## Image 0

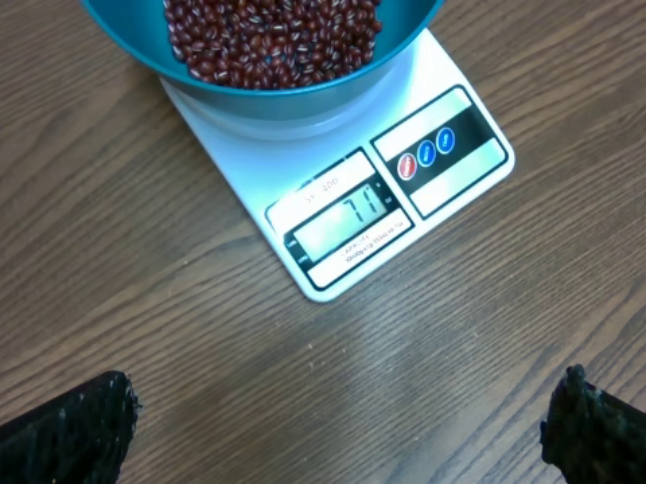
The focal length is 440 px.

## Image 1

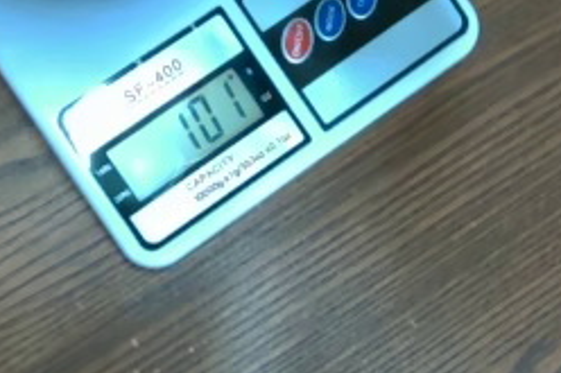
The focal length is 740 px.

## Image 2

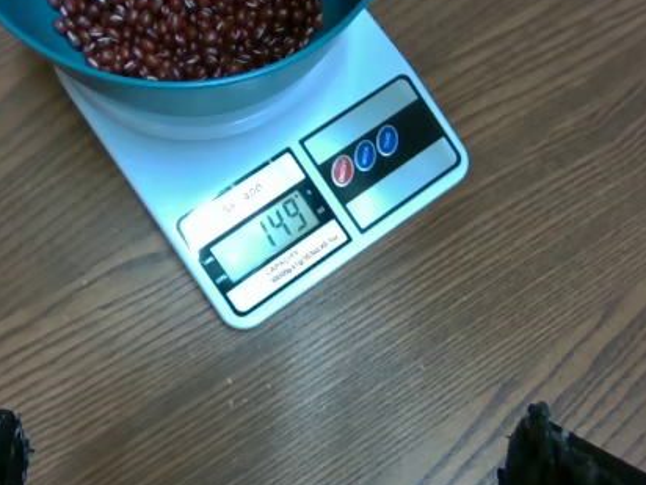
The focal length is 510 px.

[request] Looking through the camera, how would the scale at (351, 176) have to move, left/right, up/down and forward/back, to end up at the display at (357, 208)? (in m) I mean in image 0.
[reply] 0.003 m right, 0.018 m down, 0.000 m back
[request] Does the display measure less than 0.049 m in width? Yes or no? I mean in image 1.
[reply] yes
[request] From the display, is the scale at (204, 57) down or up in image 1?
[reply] up
